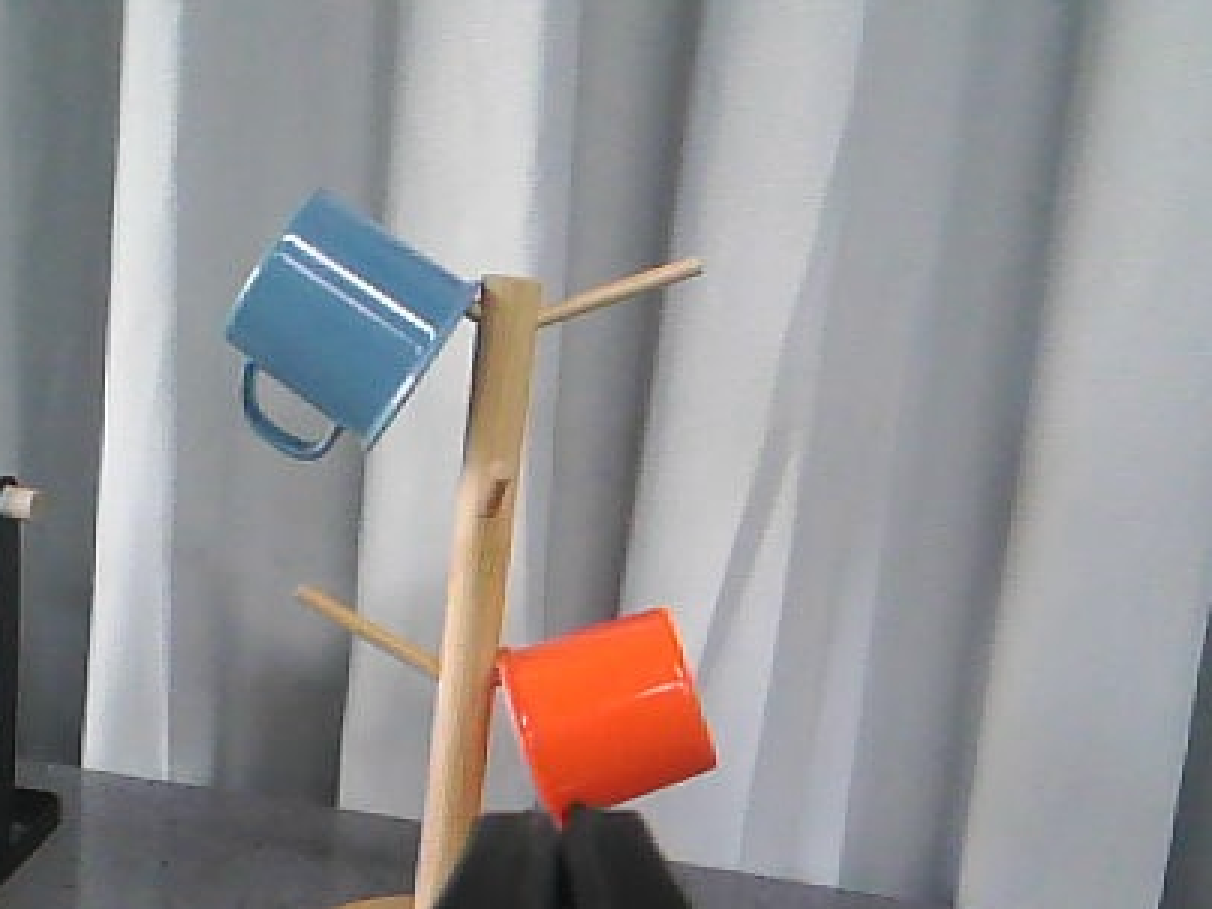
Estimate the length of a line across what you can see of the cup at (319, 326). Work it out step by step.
Physical size ~ 6.7 cm
Endpoints: (248, 277), (411, 390)
Size in pixels = sqrt((411 - 248)**2 + (390 - 277)**2) = 198 px
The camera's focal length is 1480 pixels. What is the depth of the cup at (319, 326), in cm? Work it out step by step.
Distance from the camera = focal length * physical size / size in pixels = 1480 * 6.7 / 198 = 50.1 cm
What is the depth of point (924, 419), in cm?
68.3
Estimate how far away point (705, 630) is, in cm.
70.7
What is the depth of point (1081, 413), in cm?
65.7
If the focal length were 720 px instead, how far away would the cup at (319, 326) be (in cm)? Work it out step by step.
Distance from the camera = focal length * physical size / size in pixels = 720 * 6.7 / 198 = 24.4 cm
